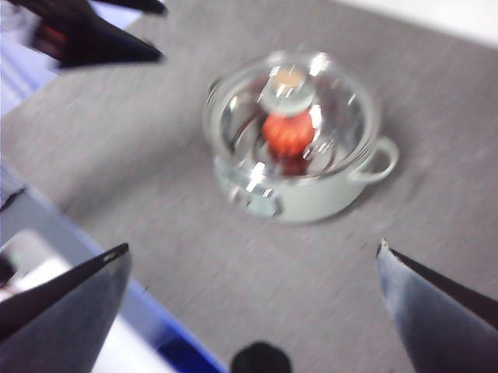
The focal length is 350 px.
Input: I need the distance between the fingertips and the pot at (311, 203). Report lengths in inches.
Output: Something like 13.6in.
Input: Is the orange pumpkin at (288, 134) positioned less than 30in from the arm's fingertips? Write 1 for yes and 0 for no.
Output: 1
